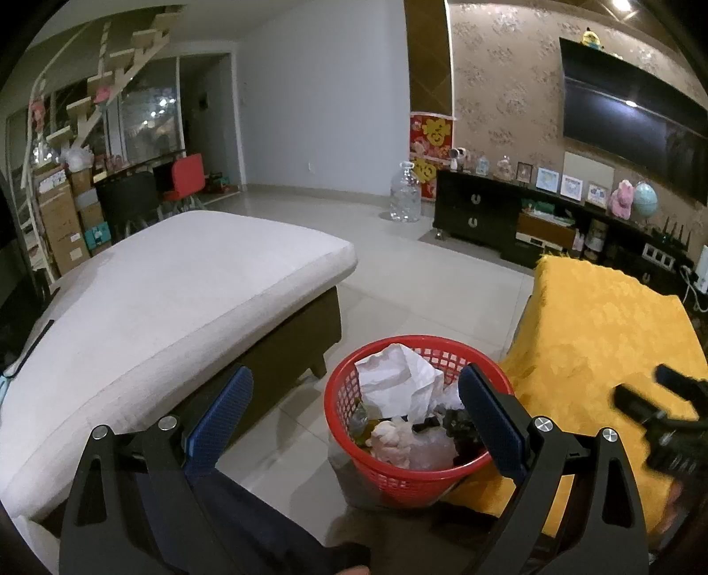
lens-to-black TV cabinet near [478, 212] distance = 1.37 m.
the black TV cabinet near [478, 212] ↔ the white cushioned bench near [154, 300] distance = 1.51 m.
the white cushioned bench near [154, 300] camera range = 0.39 m.
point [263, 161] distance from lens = 2.94 m.
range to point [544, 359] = 0.31 m.
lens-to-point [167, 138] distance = 2.31 m.
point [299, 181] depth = 2.76 m.
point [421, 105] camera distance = 1.59 m.
